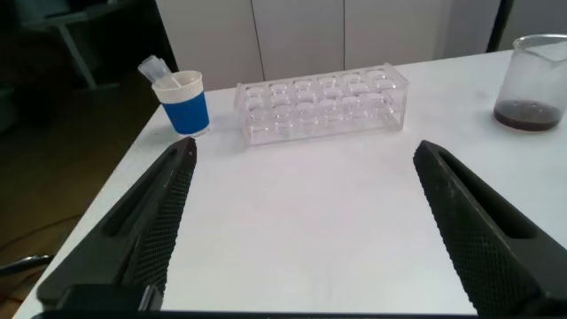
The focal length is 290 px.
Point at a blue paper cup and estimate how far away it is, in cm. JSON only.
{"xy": [182, 100], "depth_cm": 43.7}
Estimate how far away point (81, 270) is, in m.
0.064
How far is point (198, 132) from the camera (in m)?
0.480
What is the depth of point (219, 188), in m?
0.369
